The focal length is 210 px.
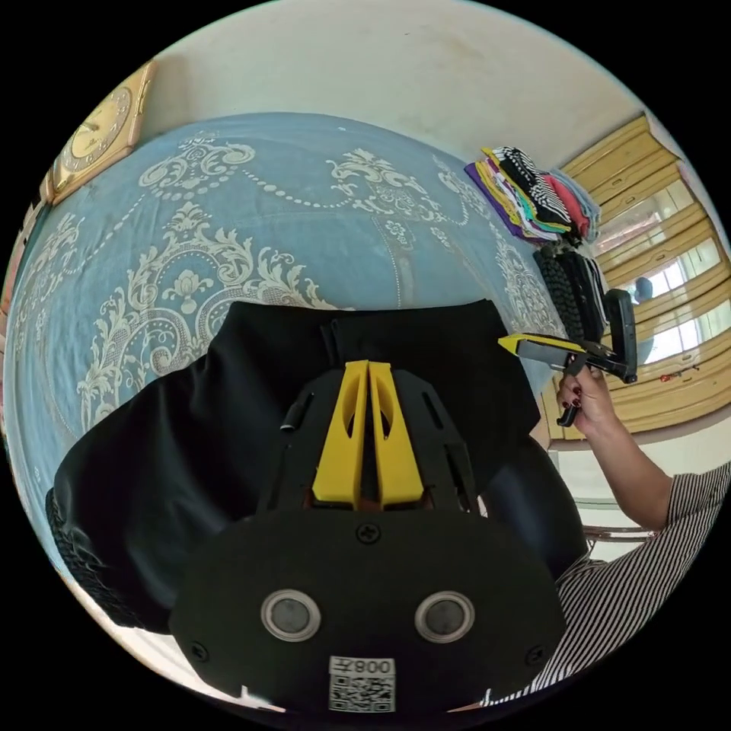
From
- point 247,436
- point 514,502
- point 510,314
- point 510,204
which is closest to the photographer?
point 247,436

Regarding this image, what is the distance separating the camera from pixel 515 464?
0.323 meters

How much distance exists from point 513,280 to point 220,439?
70.5 cm

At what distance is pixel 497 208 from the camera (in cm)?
60.9

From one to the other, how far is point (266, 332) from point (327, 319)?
2.56 inches

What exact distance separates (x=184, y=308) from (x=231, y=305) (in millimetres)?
82

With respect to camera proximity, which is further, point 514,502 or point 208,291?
point 514,502

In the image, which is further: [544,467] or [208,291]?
[544,467]

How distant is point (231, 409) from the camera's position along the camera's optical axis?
0.167m

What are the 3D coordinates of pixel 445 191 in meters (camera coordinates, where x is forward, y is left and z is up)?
(0.473, -0.222, 0.534)

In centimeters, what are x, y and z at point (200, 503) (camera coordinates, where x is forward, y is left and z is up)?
(13.3, 15.1, -11.6)

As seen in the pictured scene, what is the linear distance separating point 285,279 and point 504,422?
1.265 ft

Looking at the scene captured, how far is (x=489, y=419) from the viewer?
0.295 meters

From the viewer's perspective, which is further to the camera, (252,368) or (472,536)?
(252,368)

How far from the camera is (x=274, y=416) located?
0.175 metres

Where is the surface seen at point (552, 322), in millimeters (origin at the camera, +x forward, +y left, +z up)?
(555, -617, 171)

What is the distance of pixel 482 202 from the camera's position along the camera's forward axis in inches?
22.92

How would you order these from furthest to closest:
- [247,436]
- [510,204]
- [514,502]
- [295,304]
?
[510,204] > [514,502] > [295,304] > [247,436]

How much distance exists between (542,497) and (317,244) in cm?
56.0

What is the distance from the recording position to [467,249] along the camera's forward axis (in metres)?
0.420

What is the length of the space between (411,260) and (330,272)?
0.151 meters

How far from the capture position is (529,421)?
32.4cm

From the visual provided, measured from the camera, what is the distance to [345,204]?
1.005 ft
